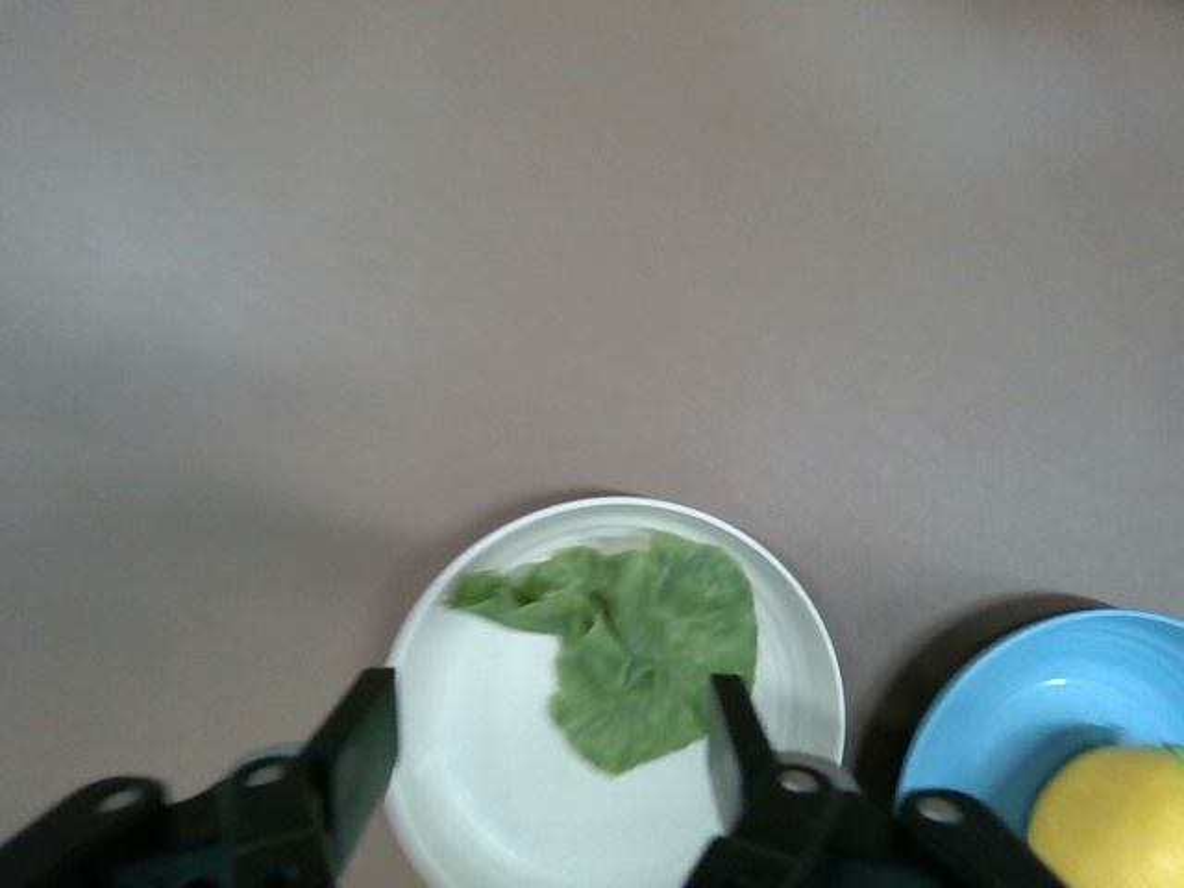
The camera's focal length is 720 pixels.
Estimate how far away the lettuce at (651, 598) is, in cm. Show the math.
True span ≈ 8.8 cm
Endpoints: (558, 679), (712, 546)
Span in pixels = √((712 - 558)² + (679 - 546)²) = 203 px
Distance from the camera = focal length · true span / span in pixels = 720 · 8.8 / 203 = 31.2 cm
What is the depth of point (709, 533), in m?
0.30
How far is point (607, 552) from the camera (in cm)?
30.0
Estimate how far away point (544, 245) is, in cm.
31.2
